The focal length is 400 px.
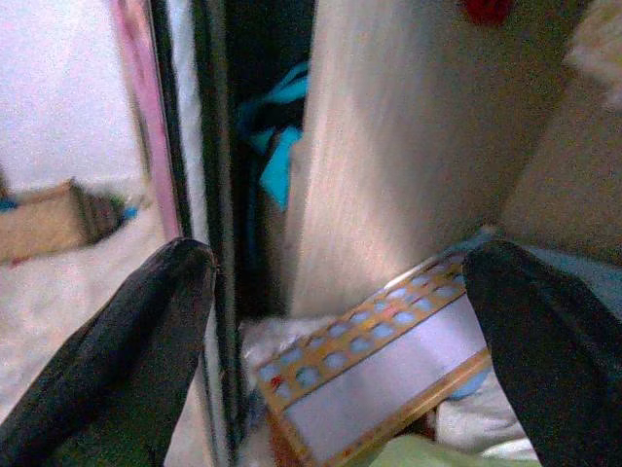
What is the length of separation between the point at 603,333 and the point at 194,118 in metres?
0.238

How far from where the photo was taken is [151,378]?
6.7 centimetres

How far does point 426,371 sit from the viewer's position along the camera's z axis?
427 millimetres

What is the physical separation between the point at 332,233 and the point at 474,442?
0.265 meters

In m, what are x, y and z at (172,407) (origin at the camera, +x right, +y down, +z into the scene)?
(-0.028, 0.035, 0.079)

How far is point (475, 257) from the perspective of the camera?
0.098 metres

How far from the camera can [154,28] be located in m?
0.218

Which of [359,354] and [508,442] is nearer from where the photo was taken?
[508,442]

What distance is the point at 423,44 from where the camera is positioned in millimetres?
382

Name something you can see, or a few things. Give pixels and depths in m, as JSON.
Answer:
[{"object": "flat box", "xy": [380, 370], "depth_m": 0.442}]

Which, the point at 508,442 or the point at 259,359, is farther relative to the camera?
the point at 259,359

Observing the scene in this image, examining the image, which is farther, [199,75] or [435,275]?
[435,275]

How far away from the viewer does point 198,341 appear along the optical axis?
0.093 meters

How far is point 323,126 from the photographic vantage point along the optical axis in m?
0.394

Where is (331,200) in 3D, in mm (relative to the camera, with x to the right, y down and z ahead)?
(24, -38, 460)

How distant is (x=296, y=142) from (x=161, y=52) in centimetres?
21.2

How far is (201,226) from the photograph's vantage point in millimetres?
305

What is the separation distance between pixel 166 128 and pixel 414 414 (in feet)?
1.126
